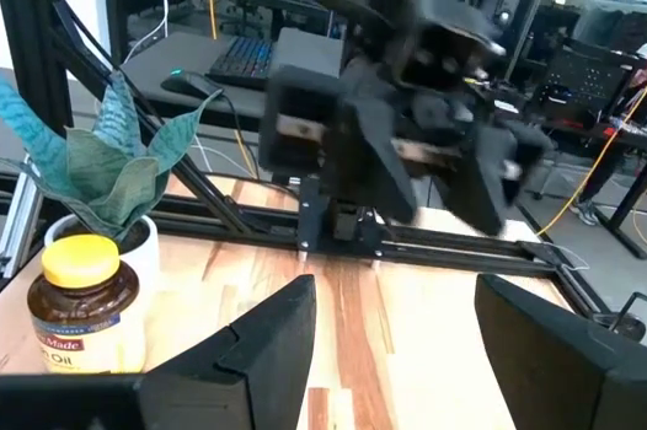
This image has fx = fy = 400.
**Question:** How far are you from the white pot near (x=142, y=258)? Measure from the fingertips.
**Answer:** I'd put it at 368 mm.

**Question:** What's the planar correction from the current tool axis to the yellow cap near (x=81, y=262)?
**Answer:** It's 209 mm to the left and 68 mm down.

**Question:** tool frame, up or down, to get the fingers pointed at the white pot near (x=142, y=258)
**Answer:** In the gripper's frame, the vertical direction toward the white pot near (x=142, y=258) is down.

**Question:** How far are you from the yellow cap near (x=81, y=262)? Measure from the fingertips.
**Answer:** I'd put it at 267 mm.

